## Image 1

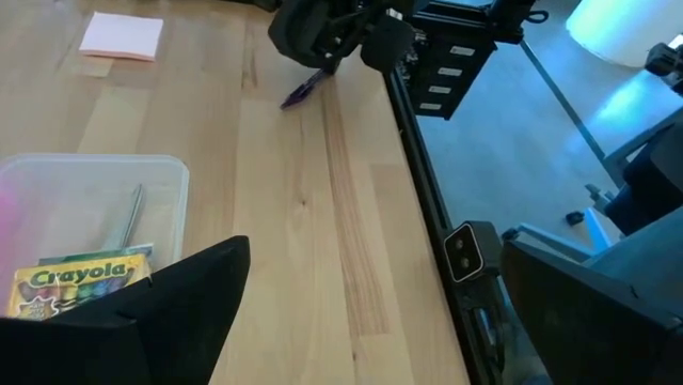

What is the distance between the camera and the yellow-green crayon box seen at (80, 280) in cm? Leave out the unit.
21.9
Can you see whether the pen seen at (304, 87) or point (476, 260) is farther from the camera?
pen seen at (304, 87)
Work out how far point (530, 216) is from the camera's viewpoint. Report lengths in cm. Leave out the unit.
138.8
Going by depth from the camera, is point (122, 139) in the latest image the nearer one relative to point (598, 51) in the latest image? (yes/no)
yes
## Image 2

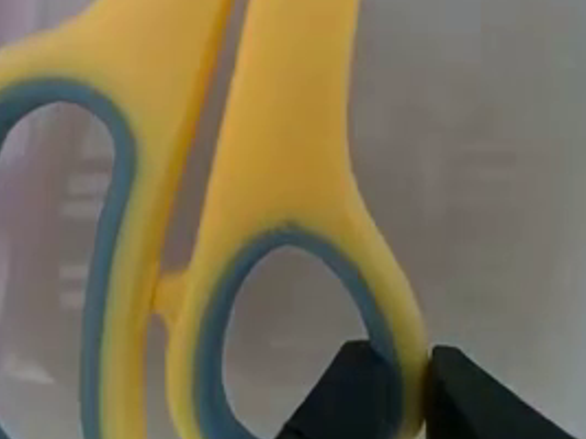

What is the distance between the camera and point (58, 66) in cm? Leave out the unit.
8.8
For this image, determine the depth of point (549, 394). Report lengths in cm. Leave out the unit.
13.3
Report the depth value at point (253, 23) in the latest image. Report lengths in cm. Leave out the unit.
8.7
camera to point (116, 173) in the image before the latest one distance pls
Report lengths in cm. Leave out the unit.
29.1
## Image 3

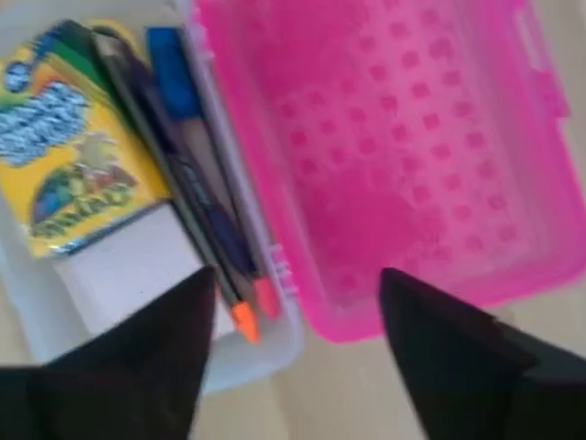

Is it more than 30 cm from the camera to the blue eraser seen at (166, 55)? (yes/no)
no
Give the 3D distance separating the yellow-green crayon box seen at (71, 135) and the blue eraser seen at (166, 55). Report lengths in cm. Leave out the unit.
7.0
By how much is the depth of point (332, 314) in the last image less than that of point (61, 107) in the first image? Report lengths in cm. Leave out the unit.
12.0
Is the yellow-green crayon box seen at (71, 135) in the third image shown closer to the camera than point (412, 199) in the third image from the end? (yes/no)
yes
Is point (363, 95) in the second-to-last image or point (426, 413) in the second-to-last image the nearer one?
point (426, 413) in the second-to-last image
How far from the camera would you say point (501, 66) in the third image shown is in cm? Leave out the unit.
19.8
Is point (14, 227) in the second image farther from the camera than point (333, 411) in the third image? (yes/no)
no
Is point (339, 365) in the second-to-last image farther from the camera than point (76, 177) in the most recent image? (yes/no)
no
